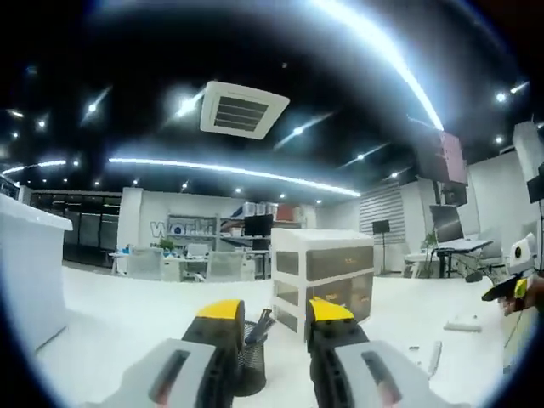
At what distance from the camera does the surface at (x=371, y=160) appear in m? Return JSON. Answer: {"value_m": 3.53}
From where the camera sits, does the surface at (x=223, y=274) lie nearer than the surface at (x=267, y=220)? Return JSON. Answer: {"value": true}
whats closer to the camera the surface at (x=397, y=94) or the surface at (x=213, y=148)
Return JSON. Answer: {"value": "surface at (x=397, y=94)"}
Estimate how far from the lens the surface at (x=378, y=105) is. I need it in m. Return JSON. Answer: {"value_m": 1.95}
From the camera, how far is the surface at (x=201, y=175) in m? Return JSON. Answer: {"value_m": 4.27}
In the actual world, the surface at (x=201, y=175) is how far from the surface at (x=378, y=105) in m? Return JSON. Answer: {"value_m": 4.17}
